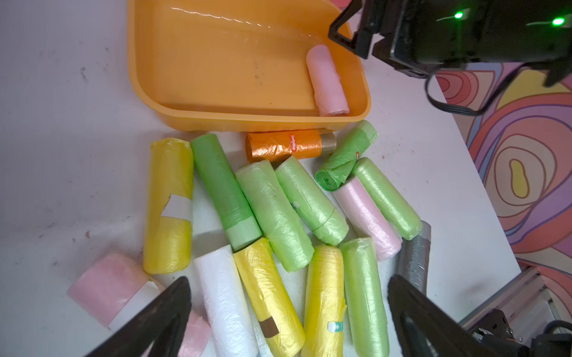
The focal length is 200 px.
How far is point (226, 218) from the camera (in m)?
0.253
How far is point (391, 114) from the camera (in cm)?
46.9
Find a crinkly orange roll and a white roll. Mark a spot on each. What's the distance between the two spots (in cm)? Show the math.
Crinkly orange roll: at (285, 147), depth ≈ 30.1 cm
White roll: at (225, 302), depth ≈ 22.5 cm
Gap across the image ≈ 18.6 cm
Depth gap = 30.1 - 22.5 = 7.6 cm
Total distance = √(gap across the image² + depth gap²) = √(18.6² + 7.6²) = 20.1 cm
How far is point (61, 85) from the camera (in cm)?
25.6
